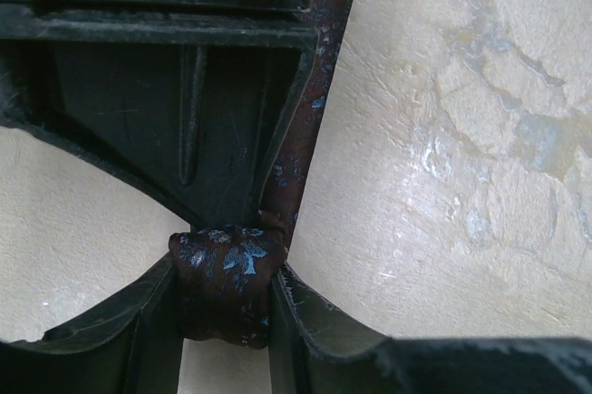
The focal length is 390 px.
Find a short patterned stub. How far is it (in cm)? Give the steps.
Pixel: (231, 256)
Opposite edges: (219, 338), (230, 225)
Size in the image = √((230 - 219)² + (338 - 225)²) = 114 px
Real size ≈ 3.6 cm
Depth = focal length · real size / size in the image = 390 · 3.6 / 114 = 12.3 cm
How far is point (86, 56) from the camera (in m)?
0.083
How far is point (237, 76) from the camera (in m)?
0.091
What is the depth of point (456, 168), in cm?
16.0
